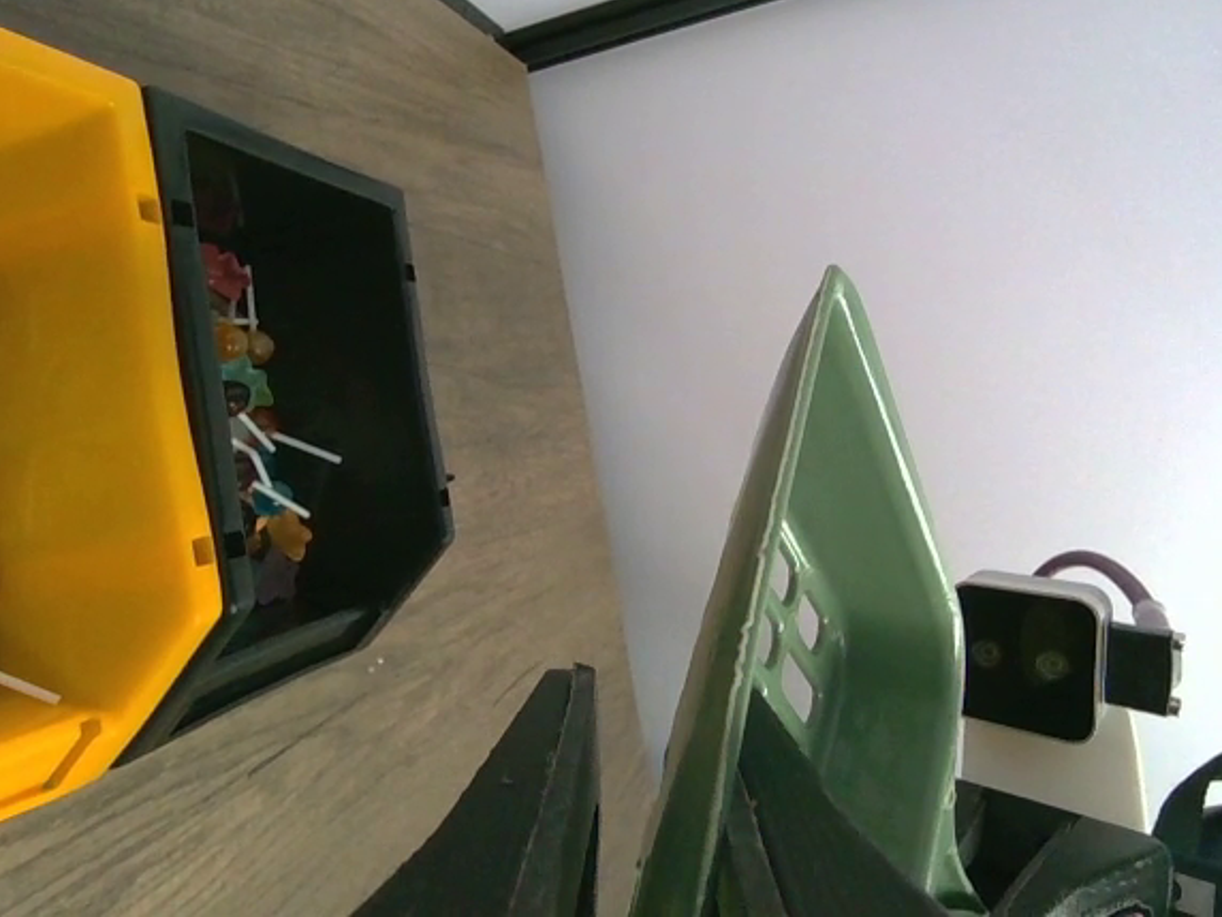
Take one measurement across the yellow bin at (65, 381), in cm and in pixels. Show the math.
Actual size ~ 18.1 cm
Edges: (85, 63), (85, 783)
Size in pixels = 783 - 63 = 720 px
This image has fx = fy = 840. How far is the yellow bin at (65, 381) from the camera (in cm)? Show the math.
Depth = focal length * actual size / size in pixels = 840 * 18.1 / 720 = 21.1 cm
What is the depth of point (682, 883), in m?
0.054
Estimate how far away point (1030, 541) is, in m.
0.673
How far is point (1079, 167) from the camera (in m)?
0.646
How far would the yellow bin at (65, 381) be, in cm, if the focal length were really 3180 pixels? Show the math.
Depth = focal length * actual size / size in pixels = 3180 * 18.1 / 720 = 79.9 cm
